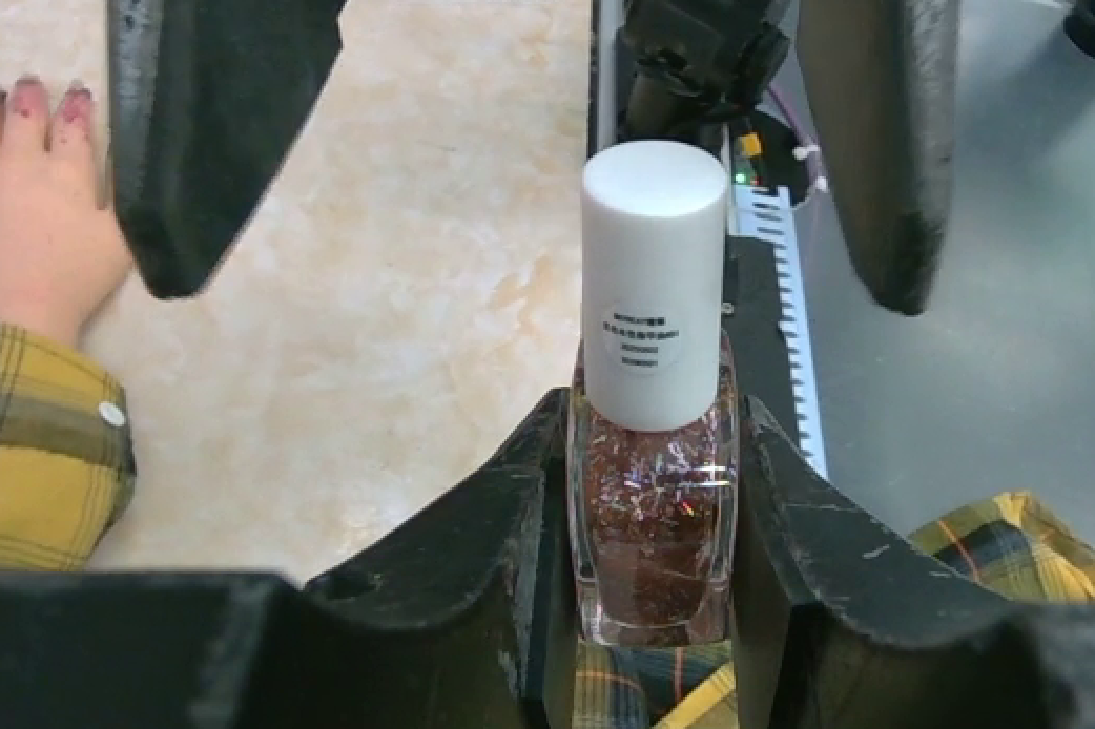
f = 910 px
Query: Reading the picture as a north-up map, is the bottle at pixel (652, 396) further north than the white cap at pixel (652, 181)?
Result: no
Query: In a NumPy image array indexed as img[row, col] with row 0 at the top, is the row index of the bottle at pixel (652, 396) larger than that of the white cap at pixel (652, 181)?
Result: yes
